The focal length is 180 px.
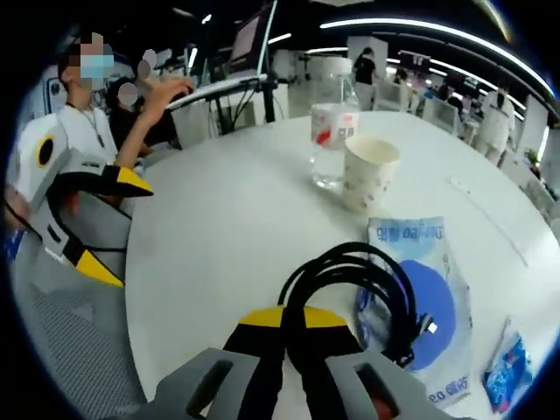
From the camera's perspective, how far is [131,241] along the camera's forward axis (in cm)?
20.5

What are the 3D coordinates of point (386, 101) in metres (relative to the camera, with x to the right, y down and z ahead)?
(1.381, -1.658, 1.972)

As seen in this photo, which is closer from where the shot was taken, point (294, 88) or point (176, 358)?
point (176, 358)

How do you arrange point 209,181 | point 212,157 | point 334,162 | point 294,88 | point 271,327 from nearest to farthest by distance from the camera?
point 271,327
point 334,162
point 209,181
point 212,157
point 294,88

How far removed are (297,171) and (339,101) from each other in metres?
0.143

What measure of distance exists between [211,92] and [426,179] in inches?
20.41

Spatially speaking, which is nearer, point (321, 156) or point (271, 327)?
point (271, 327)

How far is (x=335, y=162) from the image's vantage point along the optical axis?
224 millimetres

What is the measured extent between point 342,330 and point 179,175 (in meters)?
0.375

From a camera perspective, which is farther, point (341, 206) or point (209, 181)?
point (209, 181)

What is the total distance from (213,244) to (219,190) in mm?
106

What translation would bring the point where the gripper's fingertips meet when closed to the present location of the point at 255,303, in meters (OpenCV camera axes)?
(-0.041, 0.021, 0.024)

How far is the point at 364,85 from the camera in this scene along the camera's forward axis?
91.48 inches

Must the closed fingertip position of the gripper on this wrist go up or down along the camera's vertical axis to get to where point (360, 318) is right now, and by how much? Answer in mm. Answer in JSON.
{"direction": "down", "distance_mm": 29}

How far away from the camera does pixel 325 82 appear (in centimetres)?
17.0

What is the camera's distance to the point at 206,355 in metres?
0.050

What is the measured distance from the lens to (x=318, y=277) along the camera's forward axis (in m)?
0.130

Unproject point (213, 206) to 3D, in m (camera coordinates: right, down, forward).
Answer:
(-0.107, -0.015, 0.245)

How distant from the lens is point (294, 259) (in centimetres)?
18.3

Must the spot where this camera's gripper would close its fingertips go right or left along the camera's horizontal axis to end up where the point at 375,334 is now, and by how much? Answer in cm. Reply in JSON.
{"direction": "right", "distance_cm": 6.0}

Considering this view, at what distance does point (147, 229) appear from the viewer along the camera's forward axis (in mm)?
220

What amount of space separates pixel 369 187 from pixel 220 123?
159.2cm

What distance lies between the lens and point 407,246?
17.1cm

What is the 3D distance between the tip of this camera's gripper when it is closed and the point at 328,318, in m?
0.043

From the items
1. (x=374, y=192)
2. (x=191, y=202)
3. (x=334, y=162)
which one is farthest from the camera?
(x=191, y=202)

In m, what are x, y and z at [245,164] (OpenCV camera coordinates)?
(-0.080, -0.099, 0.324)

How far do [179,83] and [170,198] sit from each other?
0.285 metres
